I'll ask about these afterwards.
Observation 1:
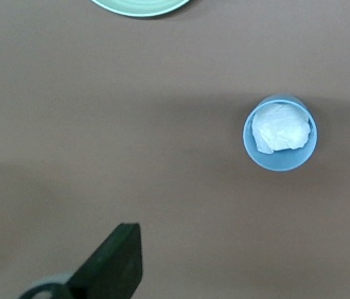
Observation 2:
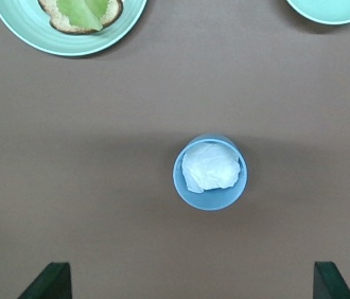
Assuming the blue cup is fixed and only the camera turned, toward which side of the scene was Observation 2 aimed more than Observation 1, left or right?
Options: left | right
right

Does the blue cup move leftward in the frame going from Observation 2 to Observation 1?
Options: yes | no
no

